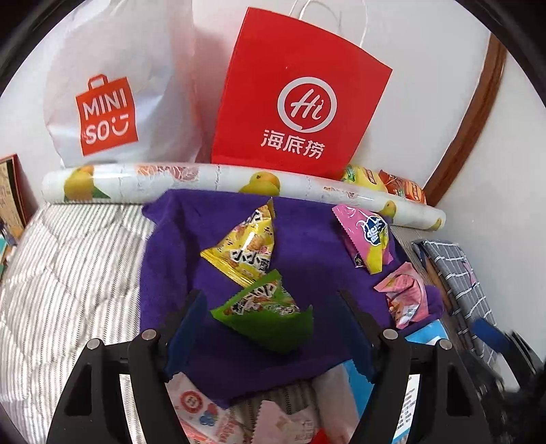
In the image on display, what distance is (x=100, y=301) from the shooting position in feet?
0.479

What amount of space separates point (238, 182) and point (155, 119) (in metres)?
0.133

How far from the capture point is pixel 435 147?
0.455 meters

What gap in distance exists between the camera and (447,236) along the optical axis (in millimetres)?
527

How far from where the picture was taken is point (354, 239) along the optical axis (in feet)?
0.806

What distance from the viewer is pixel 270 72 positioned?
0.661ft

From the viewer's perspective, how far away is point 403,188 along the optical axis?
0.464 meters

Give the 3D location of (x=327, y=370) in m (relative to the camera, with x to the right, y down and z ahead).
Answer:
(0.045, 0.104, 0.136)

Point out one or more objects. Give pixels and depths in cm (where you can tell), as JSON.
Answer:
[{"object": "green snack packet", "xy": [270, 316], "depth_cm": 14.2}, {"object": "striped quilted bedspread", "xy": [68, 273]}, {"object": "purple towel", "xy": [171, 259], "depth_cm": 16.6}, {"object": "flat pink-and-yellow packet", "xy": [367, 236], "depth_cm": 24.3}, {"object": "stiff red paper bag", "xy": [297, 95], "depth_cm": 22.9}, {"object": "crumpled pink packet", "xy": [404, 294], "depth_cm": 20.7}]

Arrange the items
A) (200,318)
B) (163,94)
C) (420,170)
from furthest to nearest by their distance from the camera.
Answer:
(420,170) > (163,94) > (200,318)

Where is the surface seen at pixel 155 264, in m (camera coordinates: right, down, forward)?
(-0.093, 0.022, 0.151)

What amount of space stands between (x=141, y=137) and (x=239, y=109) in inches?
5.08

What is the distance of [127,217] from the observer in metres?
0.224

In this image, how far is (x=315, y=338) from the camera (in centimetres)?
18.4

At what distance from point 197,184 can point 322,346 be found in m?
0.224

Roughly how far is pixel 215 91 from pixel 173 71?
0.480 feet

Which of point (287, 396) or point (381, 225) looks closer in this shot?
point (287, 396)

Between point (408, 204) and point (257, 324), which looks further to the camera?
point (408, 204)
